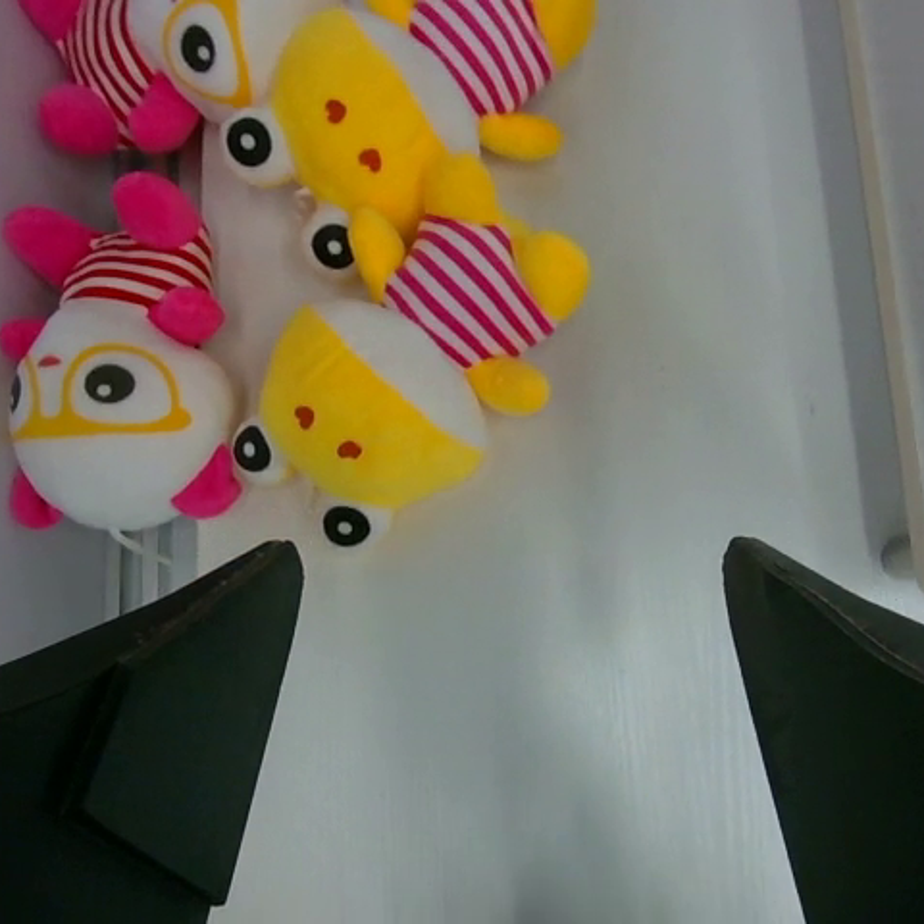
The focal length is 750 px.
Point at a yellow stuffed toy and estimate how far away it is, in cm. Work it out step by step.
Pixel: (487, 283)
Edges: (427, 333), (527, 229)
Size in pixels = √((527 - 427)² + (333 - 229)²) = 144 px
Actual size ≈ 7.4 cm
Distance from the camera = focal length · actual size / size in pixels = 750 · 7.4 / 144 = 38.5 cm
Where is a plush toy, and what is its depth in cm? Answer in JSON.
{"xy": [120, 422], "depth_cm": 35.7}
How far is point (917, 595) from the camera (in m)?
0.401
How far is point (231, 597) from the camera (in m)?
0.115
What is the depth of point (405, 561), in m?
0.417
